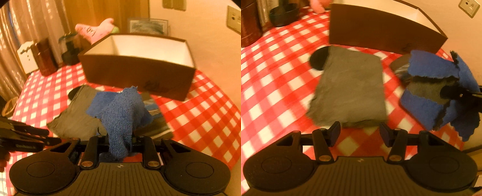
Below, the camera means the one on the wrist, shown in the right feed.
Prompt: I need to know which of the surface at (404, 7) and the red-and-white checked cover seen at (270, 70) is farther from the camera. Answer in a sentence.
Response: Between the surface at (404, 7) and the red-and-white checked cover seen at (270, 70), the one lying at greater depth is the surface at (404, 7).

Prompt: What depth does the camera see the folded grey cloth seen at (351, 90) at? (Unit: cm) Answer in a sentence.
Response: The depth of the folded grey cloth seen at (351, 90) is 23.1cm.

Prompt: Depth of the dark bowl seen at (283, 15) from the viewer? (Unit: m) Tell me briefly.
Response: The dark bowl seen at (283, 15) sits 0.261m from the camera.

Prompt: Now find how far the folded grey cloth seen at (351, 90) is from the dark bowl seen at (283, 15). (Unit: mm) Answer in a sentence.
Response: The dark bowl seen at (283, 15) and the folded grey cloth seen at (351, 90) sit about 352mm from each other.

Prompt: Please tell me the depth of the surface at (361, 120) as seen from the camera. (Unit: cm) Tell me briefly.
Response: From the lens, the surface at (361, 120) is about 20.7cm away.

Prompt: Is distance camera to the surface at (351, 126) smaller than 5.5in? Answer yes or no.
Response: no

